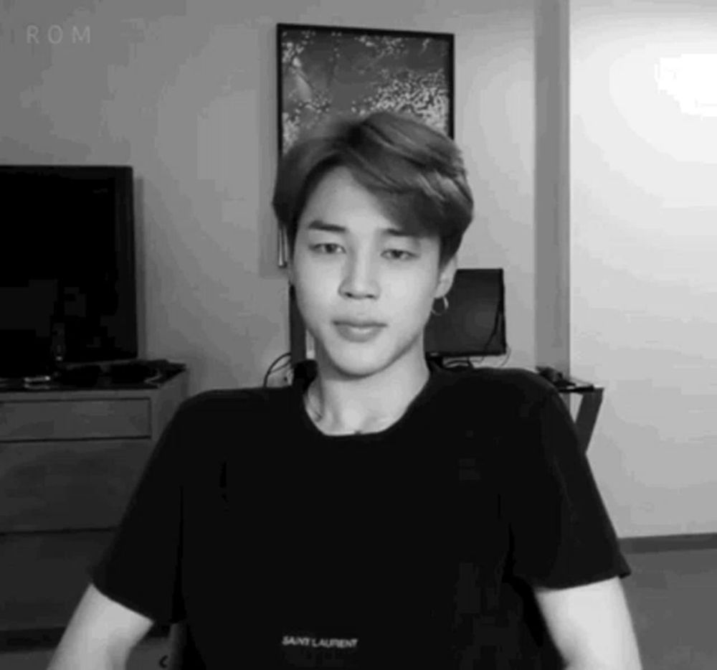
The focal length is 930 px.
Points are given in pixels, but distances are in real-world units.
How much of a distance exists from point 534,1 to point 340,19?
0.78 m

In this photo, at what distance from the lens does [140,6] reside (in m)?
3.40

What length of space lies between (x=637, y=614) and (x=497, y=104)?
6.34ft

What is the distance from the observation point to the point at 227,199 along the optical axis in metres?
3.49

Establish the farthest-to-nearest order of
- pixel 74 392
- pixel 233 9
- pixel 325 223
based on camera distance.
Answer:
pixel 233 9 > pixel 74 392 > pixel 325 223

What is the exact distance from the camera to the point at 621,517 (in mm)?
3662

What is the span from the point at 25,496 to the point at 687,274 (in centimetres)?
252

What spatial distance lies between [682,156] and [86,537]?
2556 mm

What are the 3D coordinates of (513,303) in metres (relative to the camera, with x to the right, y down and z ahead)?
(0.62, -0.13, 3.70)

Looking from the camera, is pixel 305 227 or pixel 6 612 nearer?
pixel 305 227

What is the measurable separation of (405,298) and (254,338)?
2611 millimetres

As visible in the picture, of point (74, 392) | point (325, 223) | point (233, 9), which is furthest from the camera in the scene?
point (233, 9)

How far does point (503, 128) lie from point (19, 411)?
2.07 metres

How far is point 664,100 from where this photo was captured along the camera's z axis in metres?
3.53

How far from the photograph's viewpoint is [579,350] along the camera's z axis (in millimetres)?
3566

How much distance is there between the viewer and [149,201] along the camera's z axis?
3.44 metres

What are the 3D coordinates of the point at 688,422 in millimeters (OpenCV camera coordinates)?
(1297, 342, 3656)

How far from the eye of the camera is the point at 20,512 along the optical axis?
285 cm

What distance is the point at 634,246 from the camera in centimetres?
356

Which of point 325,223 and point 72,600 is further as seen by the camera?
point 72,600

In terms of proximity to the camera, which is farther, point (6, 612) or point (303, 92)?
point (303, 92)

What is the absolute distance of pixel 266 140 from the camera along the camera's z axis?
3.49 metres

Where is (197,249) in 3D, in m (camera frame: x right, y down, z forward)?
(-0.60, -0.32, 3.48)
